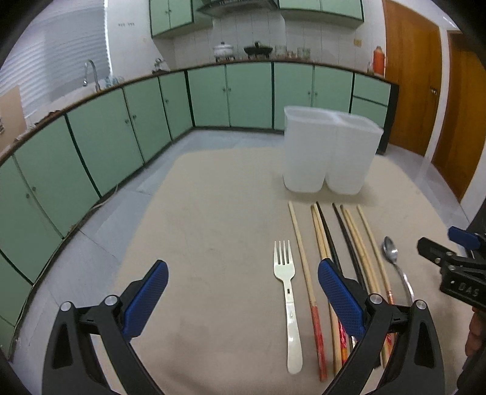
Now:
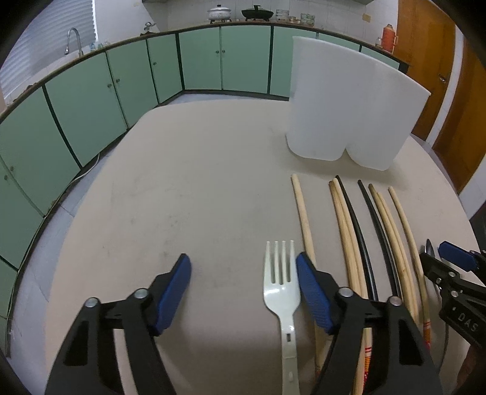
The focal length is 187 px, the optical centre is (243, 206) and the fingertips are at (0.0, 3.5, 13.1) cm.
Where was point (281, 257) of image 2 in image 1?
[283, 250]
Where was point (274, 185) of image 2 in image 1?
[276, 209]
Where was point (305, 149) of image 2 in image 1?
[295, 186]
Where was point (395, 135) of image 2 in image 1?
[358, 168]
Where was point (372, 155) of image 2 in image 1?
[344, 185]
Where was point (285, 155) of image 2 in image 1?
[283, 190]
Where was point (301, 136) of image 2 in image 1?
[292, 177]
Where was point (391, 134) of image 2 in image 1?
[355, 168]
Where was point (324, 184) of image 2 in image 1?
[308, 208]
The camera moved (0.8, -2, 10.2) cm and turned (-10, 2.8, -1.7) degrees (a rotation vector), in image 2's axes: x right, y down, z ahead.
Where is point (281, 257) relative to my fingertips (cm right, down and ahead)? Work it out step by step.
Same point in image 1: (283, 250)
Lens distortion: small
Corrected for the turn = (283, 250) rotated by (10, -2.8, 1.7) degrees = (272, 217)
Disparity in y = 217 - 257 = -40 px
Pixels from centre = 217 - 206 = 11 px
Depth = (focal length · move down - pixels from centre · move ahead) / disparity = (187 · (-2) - 11 · 10.2) / (-40) = (-374 - 112.2) / (-40) = -486.2 / (-40) = 12.2 cm
Right of the camera ≈ 2.6 cm
Down from the camera ≈ 3.5 cm
Offset = (right, down, depth) - fingertips = (2.6, 3.5, 12.2) - (0.0, 3.5, 13.1) = (2.6, 0.0, -0.9) cm
Would closing now pinch that exact spot? maybe
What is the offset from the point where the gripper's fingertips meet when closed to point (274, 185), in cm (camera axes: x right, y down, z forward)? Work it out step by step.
Same point in image 1: (276, 209)
Lens distortion: small
Corrected for the turn = (276, 209) rotated by (10, -2.8, 1.7) degrees = (267, 177)
Disparity in y = 177 - 185 = -8 px, too small to triangulate
Depth by eye ≈ 15.7 cm
Right of the camera = (x - centre x) · depth / focal length = (274 - 243) · 15.7 / 187 = 2.6 cm
Down from the camera = (y - centre y) · depth / focal length = (185 - 206) · 15.7 / 187 = -1.8 cm
Offset = (right, down, depth) - fingertips = (2.6, -1.8, 15.7) - (0.0, 3.5, 13.1) = (2.6, -5.3, 2.6) cm
Would closing now pinch that exact spot? no
